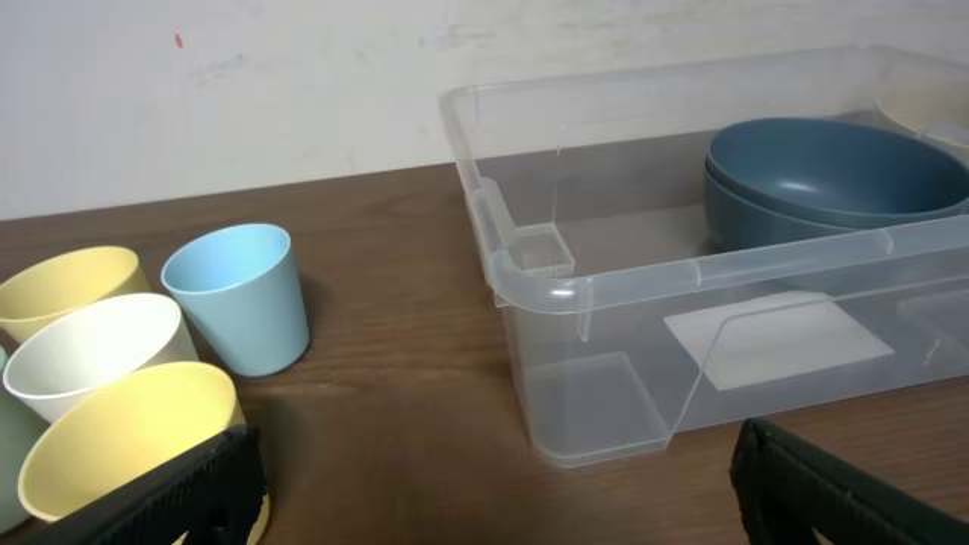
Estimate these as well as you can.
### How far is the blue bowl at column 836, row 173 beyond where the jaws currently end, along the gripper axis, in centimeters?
33.5

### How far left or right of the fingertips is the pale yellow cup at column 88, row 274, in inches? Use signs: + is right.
-10.4

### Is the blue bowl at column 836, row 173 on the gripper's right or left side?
right

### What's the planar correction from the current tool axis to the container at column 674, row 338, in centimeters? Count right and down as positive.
[+8.1, +4.5]

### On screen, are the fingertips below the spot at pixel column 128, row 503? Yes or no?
no

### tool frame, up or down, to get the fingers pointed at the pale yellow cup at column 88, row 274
down

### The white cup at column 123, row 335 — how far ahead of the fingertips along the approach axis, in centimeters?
16.7

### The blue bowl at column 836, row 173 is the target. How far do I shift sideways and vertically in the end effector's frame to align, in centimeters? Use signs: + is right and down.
[+29.3, +3.2]

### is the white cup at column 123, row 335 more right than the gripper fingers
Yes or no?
no

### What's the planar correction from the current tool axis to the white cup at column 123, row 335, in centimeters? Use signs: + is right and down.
[-21.2, +8.5]

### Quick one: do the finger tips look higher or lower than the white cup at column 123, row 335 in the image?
lower

